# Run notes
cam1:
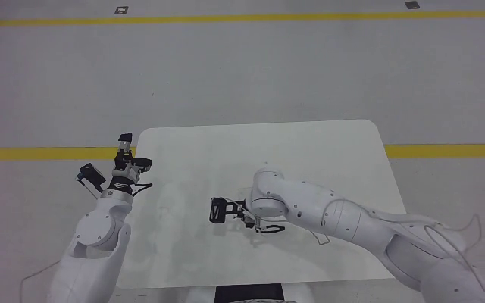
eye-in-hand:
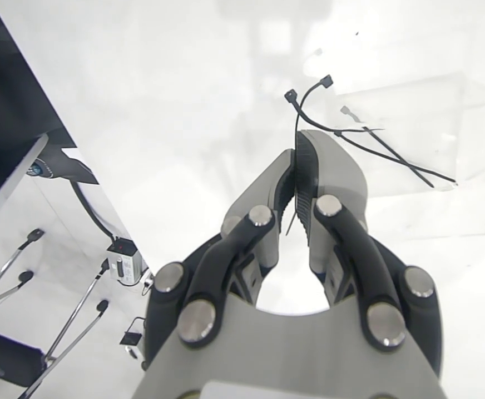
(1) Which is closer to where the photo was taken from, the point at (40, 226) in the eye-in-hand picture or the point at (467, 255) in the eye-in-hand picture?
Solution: The point at (467, 255) in the eye-in-hand picture
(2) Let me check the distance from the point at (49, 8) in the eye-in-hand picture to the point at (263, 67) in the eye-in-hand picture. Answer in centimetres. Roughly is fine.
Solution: 14 centimetres
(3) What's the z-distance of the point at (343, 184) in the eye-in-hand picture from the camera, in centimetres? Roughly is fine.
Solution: 9 centimetres
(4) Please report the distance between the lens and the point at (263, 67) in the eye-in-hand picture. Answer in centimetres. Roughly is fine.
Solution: 15 centimetres
